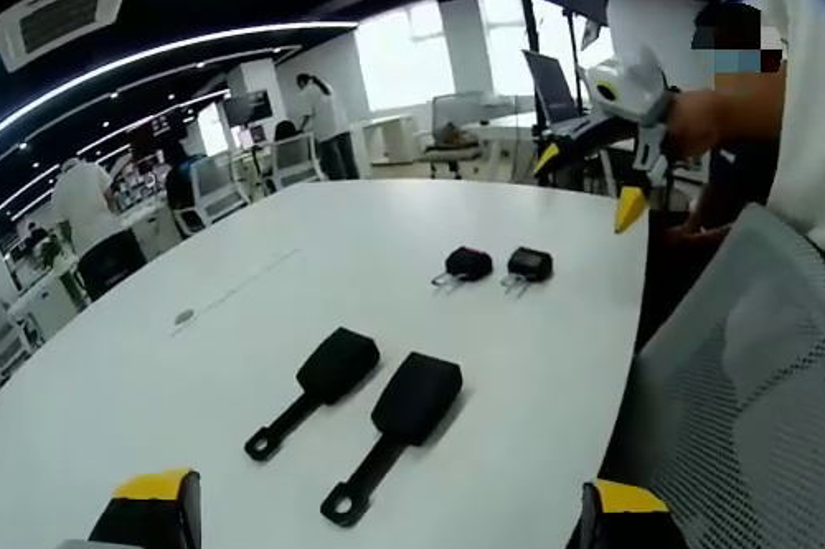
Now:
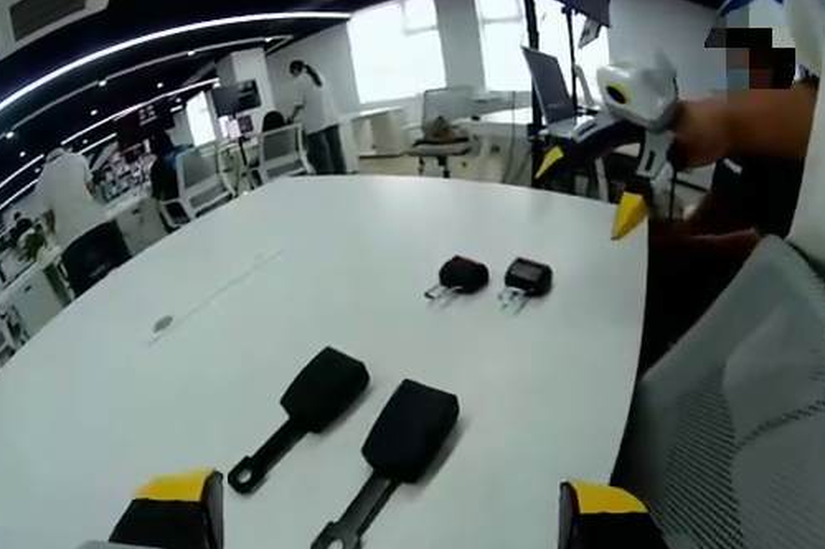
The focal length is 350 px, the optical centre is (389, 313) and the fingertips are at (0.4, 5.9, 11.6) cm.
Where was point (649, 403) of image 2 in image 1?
[645, 375]
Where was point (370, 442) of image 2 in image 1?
[378, 410]
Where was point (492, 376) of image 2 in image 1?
[494, 353]
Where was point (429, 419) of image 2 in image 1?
[434, 387]
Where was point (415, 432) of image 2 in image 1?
[421, 400]
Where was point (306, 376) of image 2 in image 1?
[319, 354]
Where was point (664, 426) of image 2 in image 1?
[660, 396]
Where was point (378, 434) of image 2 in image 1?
[386, 402]
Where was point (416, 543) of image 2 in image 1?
[422, 501]
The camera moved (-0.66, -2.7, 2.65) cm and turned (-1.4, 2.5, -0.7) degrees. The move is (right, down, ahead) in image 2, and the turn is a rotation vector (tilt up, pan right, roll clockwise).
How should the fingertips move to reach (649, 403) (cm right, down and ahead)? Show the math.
Match in image 1: (645, 375)
Lens distortion: too large to triangulate
Depth by eye: about 23.7 cm
Right of the camera: about 22.7 cm
Down from the camera: about 7.8 cm
Offset = (right, down, depth) - fingertips = (22.7, 7.8, 23.7) - (0.4, 5.9, 11.6) = (22.3, 1.9, 12.1) cm
Between the fingers? no
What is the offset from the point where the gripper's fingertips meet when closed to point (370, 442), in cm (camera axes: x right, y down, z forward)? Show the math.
Match in image 1: (378, 410)
Lens distortion: too large to triangulate
Depth by eye: about 24.6 cm
Right of the camera: about -1.4 cm
Down from the camera: about 9.5 cm
Offset = (right, down, depth) - fingertips = (-1.4, 9.5, 24.6) - (0.4, 5.9, 11.6) = (-1.8, 3.6, 13.0) cm
Between the fingers? no
